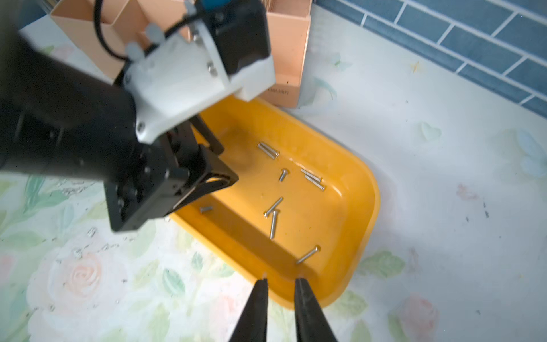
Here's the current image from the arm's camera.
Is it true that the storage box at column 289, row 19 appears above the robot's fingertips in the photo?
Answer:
Yes.
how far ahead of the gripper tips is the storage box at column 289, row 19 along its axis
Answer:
About 26 centimeters.
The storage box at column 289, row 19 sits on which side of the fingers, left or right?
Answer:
Right.
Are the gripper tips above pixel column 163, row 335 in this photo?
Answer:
Yes.
